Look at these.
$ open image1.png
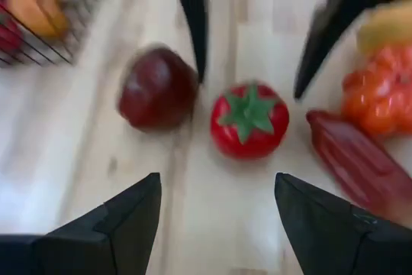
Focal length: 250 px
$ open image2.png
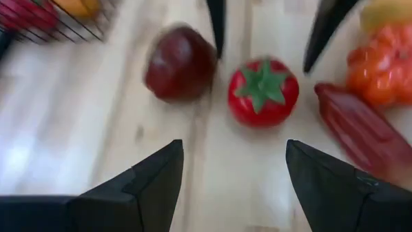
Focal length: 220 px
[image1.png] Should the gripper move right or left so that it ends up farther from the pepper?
Left.
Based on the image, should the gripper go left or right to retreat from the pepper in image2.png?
Left.
